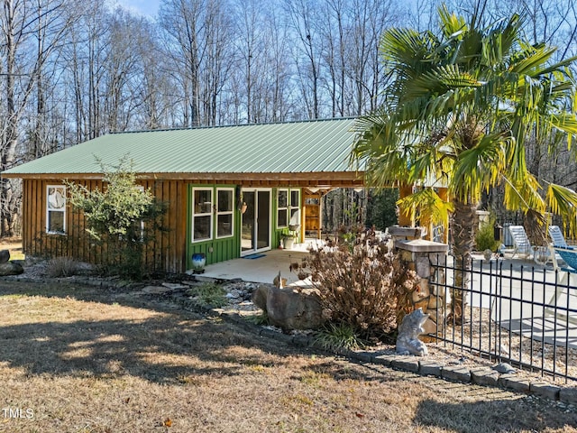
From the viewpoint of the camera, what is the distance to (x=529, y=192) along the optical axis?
18.1 feet

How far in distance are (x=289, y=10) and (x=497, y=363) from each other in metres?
22.3

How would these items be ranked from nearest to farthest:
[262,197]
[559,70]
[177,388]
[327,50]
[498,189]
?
[177,388] < [559,70] < [262,197] < [498,189] < [327,50]

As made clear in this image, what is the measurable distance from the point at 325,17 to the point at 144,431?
71.5 feet

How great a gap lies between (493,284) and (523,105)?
16.6 ft

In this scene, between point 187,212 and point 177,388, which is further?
point 187,212

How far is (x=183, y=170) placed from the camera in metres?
8.64

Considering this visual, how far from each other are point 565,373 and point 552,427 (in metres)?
0.99

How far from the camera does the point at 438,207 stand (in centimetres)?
580

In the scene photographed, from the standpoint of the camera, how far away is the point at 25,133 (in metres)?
18.5

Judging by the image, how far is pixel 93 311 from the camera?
6395mm

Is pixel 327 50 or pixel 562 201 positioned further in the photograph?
pixel 327 50

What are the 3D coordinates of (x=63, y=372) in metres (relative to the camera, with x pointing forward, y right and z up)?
(4.03, -2.13, -1.47)

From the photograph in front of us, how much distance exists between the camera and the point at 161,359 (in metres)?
4.43

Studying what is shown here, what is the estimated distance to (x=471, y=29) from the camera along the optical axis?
5.03m

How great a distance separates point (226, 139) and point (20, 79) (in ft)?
39.3

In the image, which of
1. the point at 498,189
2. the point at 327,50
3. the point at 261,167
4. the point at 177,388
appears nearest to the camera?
the point at 177,388

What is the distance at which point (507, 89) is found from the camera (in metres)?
4.63

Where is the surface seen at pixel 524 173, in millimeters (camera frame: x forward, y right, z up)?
(4297, 2385, 433)

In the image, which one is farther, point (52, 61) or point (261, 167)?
point (52, 61)

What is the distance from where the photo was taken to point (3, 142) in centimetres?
1667

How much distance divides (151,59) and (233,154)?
16.8 metres

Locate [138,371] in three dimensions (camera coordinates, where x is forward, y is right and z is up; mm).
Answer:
(4086, -1444, -1487)
